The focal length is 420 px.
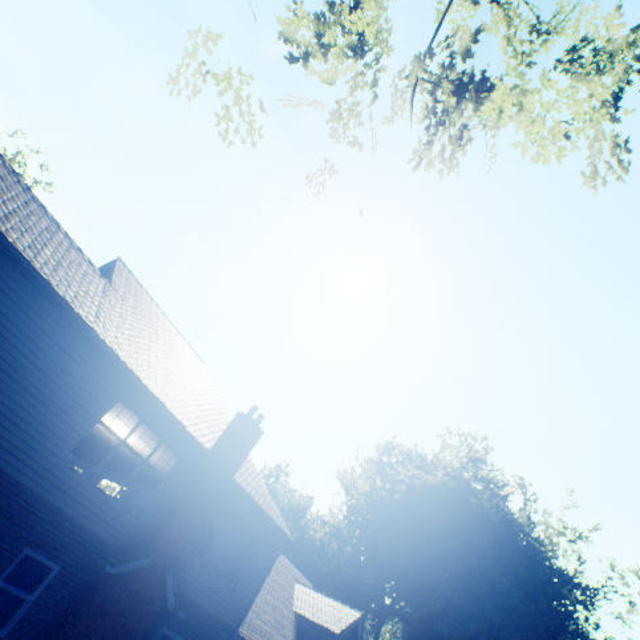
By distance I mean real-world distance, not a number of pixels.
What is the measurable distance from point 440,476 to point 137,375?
3520cm

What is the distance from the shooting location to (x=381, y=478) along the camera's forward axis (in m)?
52.5

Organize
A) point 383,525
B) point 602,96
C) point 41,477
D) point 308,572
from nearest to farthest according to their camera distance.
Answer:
point 602,96, point 41,477, point 383,525, point 308,572

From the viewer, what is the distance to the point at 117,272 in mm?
15172

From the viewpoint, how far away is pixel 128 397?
11383mm

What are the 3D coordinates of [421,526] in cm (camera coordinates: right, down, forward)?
(1052, 2149, 4225)

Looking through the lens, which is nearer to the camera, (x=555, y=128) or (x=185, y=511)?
(x=555, y=128)

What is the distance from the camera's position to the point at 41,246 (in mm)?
10634

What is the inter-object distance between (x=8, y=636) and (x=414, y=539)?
131ft

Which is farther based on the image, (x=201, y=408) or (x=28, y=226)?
(x=201, y=408)

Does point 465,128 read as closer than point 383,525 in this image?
Yes

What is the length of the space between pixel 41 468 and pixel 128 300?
622 centimetres

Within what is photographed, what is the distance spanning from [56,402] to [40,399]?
354 mm

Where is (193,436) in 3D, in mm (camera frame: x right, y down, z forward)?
(-3753, 3486, 12391)

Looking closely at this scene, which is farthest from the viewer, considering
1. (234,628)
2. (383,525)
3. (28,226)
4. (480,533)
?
(383,525)

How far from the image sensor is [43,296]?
32.6 feet

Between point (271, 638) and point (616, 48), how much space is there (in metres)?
19.5

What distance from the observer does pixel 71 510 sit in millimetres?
10118

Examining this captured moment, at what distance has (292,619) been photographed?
1873 centimetres

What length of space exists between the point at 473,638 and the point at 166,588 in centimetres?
4440

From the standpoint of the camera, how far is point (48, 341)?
997 centimetres

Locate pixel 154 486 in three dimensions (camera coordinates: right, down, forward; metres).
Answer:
(-8.31, 8.44, 20.84)

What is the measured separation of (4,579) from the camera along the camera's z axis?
9.18 meters
